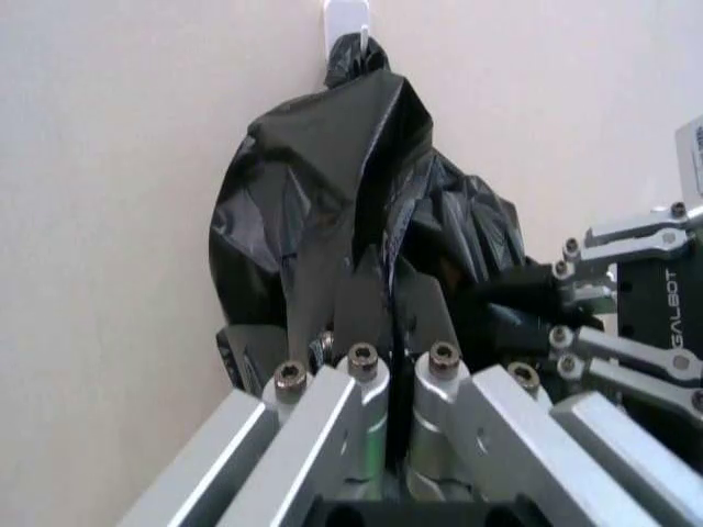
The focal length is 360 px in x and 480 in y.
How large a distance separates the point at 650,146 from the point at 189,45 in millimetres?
771

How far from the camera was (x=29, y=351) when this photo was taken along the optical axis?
0.965ft

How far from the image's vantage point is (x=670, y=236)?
16.2 centimetres

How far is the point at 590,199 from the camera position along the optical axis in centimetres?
59.5

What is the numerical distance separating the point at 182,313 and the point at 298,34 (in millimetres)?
234

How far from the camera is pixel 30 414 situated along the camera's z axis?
30.2cm

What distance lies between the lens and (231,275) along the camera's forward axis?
0.197 m

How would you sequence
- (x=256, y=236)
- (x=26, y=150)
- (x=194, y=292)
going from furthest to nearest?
(x=194, y=292) → (x=26, y=150) → (x=256, y=236)

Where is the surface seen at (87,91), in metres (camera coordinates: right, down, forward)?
(-0.212, -0.107, 0.281)

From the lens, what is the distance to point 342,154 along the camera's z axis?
15.4 centimetres

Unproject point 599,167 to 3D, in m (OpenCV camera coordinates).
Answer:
(0.417, -0.128, 0.591)

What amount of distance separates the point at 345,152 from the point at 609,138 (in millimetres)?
629

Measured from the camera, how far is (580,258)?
0.185 m

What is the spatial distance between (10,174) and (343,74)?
0.913 feet

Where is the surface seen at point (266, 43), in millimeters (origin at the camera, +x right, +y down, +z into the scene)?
(-80, -160, 334)

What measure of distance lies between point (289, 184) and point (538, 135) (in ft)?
1.559

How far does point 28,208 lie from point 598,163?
744 millimetres

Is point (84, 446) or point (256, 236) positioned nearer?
point (256, 236)

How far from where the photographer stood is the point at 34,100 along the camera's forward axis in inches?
10.55

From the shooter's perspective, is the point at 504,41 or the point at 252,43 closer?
the point at 252,43

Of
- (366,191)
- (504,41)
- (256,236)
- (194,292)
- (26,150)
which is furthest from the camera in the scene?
(504,41)

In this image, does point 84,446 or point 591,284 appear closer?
point 591,284

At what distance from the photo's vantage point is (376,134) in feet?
0.500
